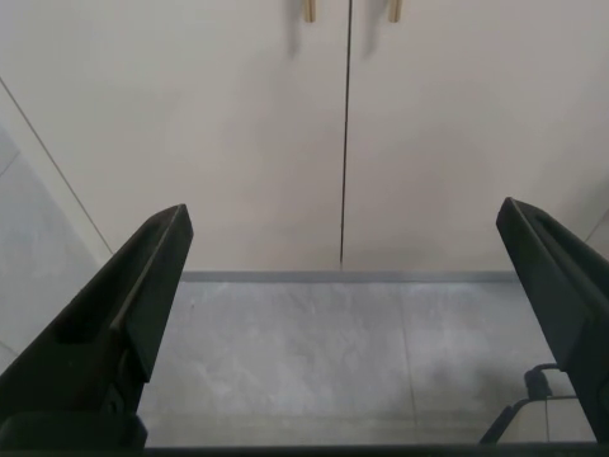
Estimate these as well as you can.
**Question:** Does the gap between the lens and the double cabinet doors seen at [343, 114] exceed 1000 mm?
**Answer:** No.

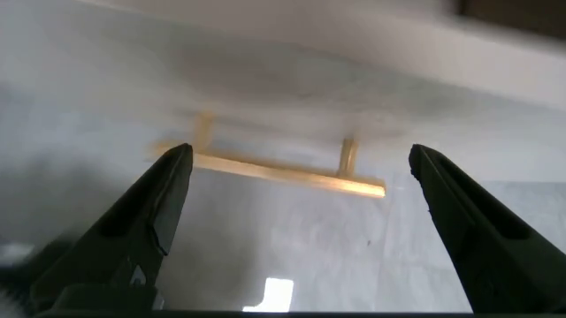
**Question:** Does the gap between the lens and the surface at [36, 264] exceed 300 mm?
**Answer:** Yes.

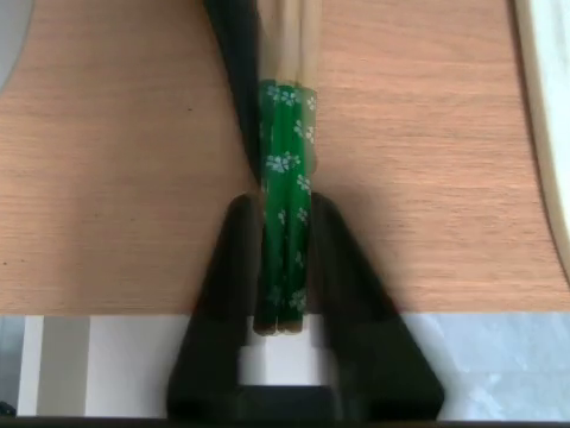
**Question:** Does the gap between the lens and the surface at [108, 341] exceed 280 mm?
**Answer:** Yes.

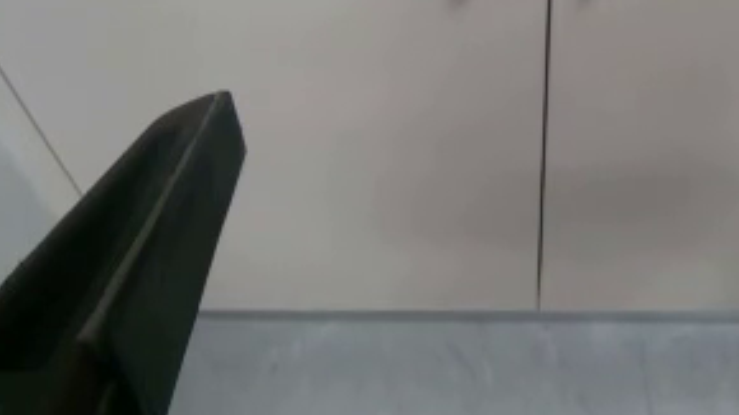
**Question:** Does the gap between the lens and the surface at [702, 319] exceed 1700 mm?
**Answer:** No.

